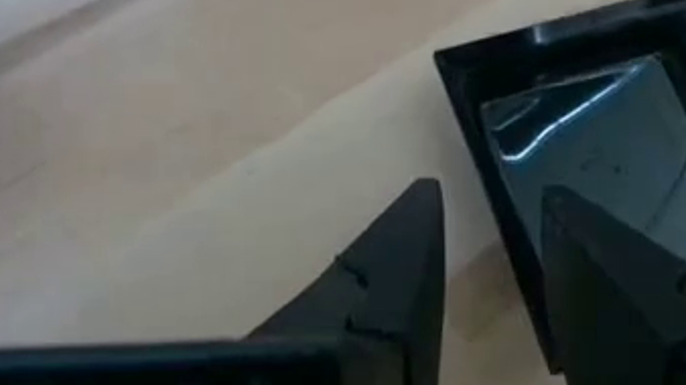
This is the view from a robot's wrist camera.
Input: How far ahead of the fingertips is the glossy black mini plate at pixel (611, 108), measured along the gripper's pointing direction?
Options: 21 millimetres | 34 millimetres
Output: 34 millimetres
Input: What move in the plane perpendicular to the gripper's axis makes the tool tip face the glossy black mini plate head-on?
Options: 26 millimetres left and 6 millimetres up | 26 millimetres right and 6 millimetres up
Output: 26 millimetres right and 6 millimetres up
